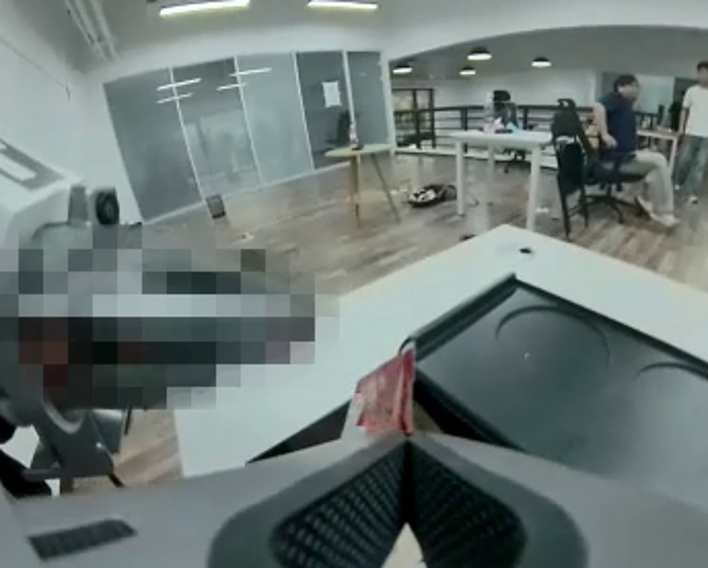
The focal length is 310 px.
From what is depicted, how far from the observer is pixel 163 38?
353.2 cm

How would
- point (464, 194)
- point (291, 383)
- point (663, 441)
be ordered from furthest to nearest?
point (464, 194)
point (291, 383)
point (663, 441)

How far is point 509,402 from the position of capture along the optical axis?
153 millimetres

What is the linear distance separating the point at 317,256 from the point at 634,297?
2235 mm

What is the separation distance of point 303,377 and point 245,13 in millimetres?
5733

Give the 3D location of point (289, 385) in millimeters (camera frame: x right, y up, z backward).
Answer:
(-64, -97, -294)

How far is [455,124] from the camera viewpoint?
4740 mm

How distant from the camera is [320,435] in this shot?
7.40 inches

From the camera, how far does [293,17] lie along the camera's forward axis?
4163 millimetres

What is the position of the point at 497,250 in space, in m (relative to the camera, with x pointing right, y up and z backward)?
(0.228, 0.055, -0.460)

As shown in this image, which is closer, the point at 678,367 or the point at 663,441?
the point at 663,441

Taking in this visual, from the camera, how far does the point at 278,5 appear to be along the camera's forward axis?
12.989ft

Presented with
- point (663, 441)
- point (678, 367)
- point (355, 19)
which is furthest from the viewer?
point (355, 19)

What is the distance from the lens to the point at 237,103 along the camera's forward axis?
4341 millimetres

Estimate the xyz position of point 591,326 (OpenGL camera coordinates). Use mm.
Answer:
(169, -32, -182)

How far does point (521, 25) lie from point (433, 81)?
197.8 cm

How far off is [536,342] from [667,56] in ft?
17.11

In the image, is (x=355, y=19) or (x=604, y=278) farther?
(x=355, y=19)

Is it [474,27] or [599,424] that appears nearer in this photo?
[599,424]

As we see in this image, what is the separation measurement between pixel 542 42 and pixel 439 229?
3.72m

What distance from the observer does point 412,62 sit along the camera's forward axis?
16.000ft

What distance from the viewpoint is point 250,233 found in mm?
3153

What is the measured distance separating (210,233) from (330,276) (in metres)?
2.03
